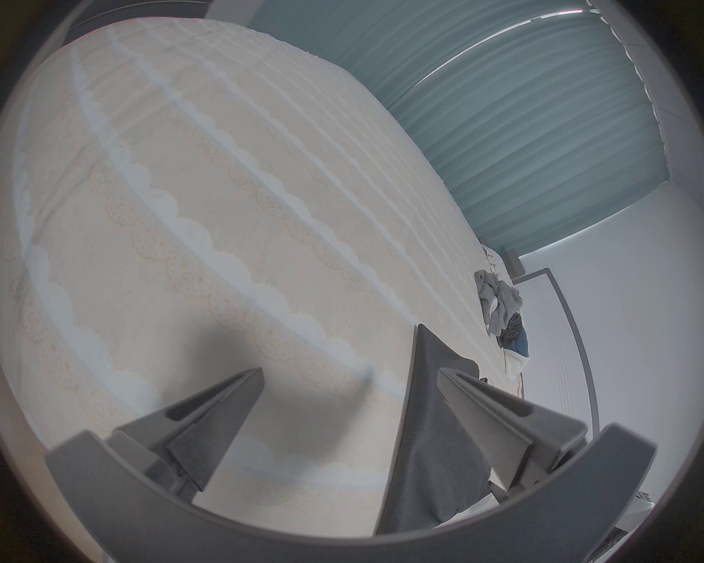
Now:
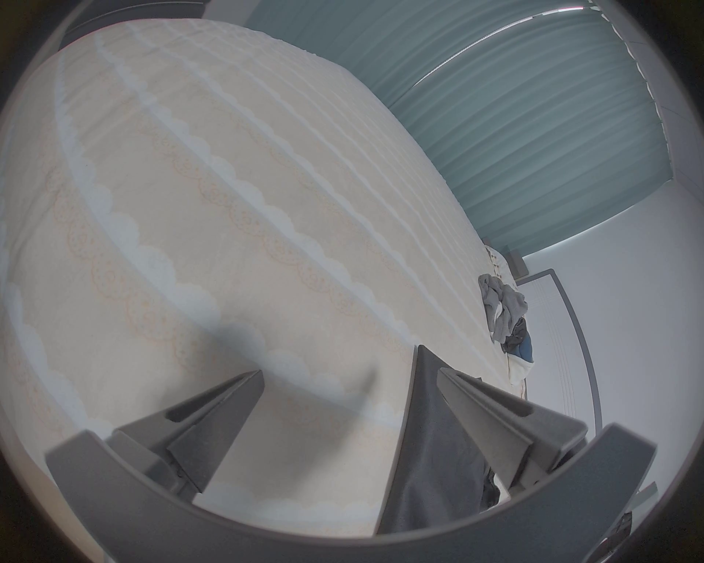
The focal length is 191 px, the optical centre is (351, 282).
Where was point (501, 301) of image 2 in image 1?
[496, 295]
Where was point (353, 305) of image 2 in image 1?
[361, 282]
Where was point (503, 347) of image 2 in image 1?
[499, 341]
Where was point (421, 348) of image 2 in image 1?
[421, 326]
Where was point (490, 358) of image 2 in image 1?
[486, 349]
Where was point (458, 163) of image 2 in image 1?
[456, 164]
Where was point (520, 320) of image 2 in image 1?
[516, 315]
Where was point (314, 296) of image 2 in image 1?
[328, 271]
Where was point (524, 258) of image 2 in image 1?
[520, 258]
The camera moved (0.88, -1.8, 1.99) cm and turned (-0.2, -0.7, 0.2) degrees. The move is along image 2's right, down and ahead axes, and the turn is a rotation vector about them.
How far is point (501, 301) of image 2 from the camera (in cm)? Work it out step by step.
Same point in image 1: (496, 295)
Lens distortion: too large to triangulate
Depth ≈ 50.0 cm
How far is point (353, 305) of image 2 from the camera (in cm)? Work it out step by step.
Same point in image 1: (361, 282)
Lens distortion: small
Without the rotation = (361, 282) rotated by (0.2, 0.7, -0.2) degrees = (363, 281)
Parallax in y = 281 − 305 = -24 px
Pixels from centre = 281 − 282 = -1 px
Depth = (focal length × move down − pixels from centre × move ahead) ÷ parallax = (191 × (-1.8) − (-1) × 1.99) ÷ (-24) = (-343.8 − (-1.99)) ÷ (-24) = -341.81 ÷ (-24) = 14.2 cm
